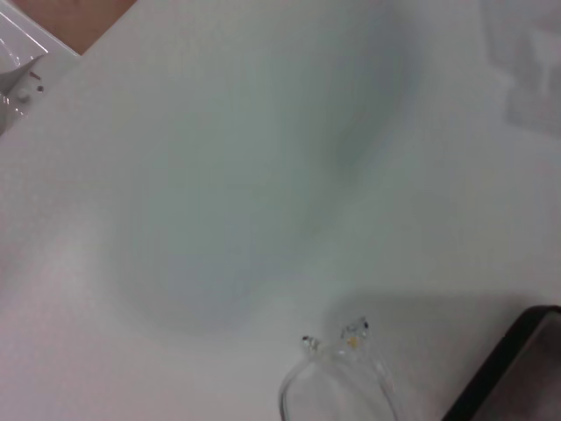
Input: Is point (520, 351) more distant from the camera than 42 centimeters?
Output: no
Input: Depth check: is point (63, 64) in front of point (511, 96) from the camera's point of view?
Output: yes
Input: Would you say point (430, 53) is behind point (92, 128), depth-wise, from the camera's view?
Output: yes
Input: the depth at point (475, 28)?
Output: 24.4 centimeters
